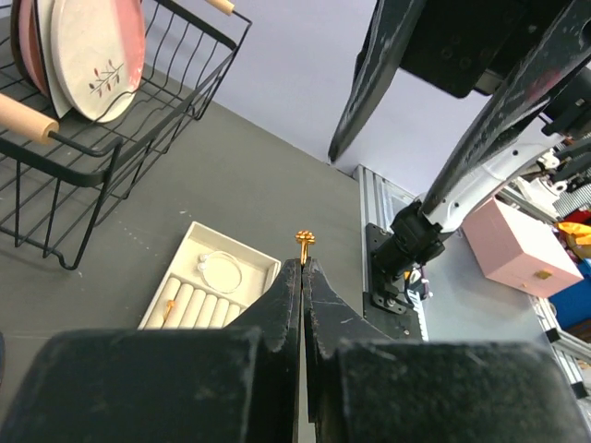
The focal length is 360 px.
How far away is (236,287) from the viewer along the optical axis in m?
0.466

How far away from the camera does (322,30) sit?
688 mm

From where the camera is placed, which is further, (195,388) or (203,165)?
(203,165)

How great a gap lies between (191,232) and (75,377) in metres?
0.461

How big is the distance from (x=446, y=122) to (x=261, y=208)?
18.92 inches

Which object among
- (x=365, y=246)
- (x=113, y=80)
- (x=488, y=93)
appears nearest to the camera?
(x=488, y=93)

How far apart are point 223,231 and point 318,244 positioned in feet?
0.565

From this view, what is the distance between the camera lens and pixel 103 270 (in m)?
0.397

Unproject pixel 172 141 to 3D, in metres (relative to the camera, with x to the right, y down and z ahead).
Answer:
(-0.194, -0.122, 0.544)

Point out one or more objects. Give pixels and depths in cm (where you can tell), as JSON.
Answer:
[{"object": "slotted tray", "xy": [186, 255], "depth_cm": 45.9}, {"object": "silver hoop", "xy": [222, 271]}, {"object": "tiny gold ring", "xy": [306, 239]}]

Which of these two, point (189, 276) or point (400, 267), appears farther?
point (400, 267)

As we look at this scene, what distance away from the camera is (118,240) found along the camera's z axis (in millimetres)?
431

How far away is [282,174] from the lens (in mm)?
699

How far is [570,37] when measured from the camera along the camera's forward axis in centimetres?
12.4

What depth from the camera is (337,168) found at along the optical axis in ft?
2.938

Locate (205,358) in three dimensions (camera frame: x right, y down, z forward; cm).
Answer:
(-0.9, 1.2, 3.2)

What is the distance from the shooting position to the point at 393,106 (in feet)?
2.567

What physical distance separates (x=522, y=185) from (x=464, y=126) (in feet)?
2.438
